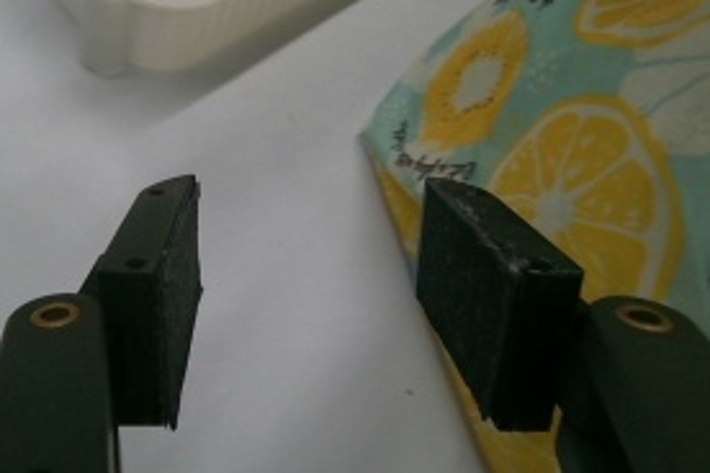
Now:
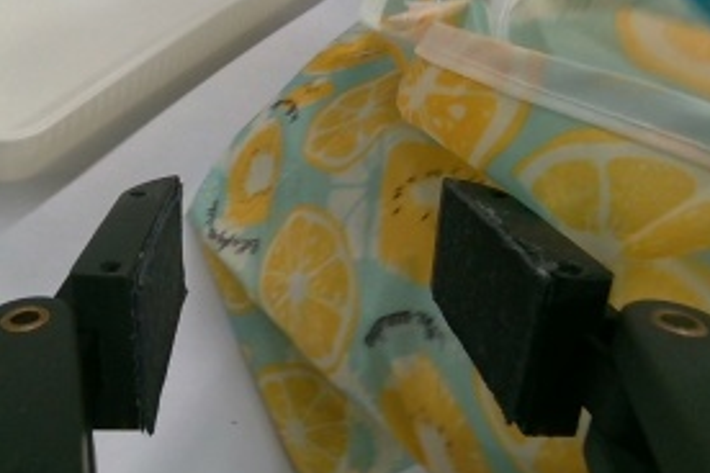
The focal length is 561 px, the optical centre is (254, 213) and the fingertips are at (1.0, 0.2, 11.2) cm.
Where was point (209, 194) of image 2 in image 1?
[394, 113]
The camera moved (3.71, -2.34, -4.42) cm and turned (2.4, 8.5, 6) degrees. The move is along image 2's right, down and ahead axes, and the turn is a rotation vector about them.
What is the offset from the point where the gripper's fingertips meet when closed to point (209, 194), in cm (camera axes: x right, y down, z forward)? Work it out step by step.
Same point in image 1: (394, 113)
Lens distortion: small
Corrected for the turn = (394, 113) rotated by (-2.4, -8.5, -6) degrees = (298, 130)
Shift in x = 298 - 209 = 89 px
Pixels from centre = 298 - 254 = 44 px
Depth = (focal length * move right - pixels from centre * move ahead) / shift = (561 * 3.71 - 44 * (-4.42)) / 89 = (2081.31 - (-194.48)) / 89 = 2275.79 / 89 = 25.6 cm
Right of the camera = (x - centre x) * depth / focal length = (209 - 254) * 25.6 / 561 = -2.1 cm
Down from the camera = (y - centre y) * depth / focal length = (194 - 213) * 25.6 / 561 = -0.9 cm
From the fingertips = (right, down, depth) - fingertips = (-2.1, -0.9, 25.6) - (1.0, 0.2, 11.2) = (-3.1, -1.1, 14.4) cm
Between the fingers? no
